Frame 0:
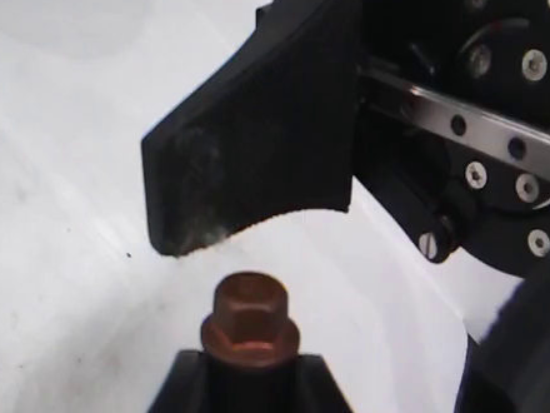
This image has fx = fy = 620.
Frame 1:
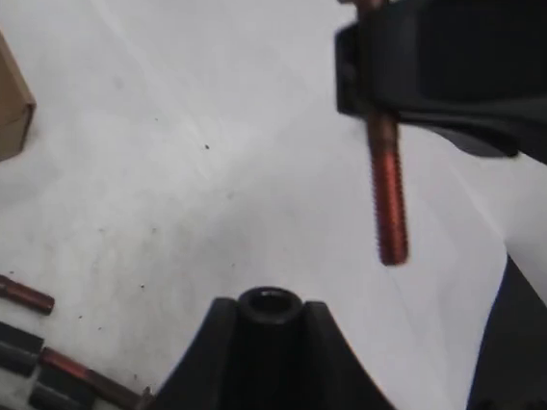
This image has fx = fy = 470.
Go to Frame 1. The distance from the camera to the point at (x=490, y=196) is 51.8cm.
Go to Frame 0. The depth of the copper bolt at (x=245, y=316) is 10.5cm.
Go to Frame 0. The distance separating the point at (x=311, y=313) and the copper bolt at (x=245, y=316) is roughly 39.2cm.
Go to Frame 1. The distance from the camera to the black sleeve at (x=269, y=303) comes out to 10.8cm.
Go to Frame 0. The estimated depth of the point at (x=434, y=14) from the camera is 14.6cm.
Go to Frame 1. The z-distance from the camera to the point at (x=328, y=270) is 35.9cm.
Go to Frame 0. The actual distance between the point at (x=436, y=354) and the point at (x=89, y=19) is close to 42.7cm.
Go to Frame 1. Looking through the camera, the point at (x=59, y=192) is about 27.6cm away.
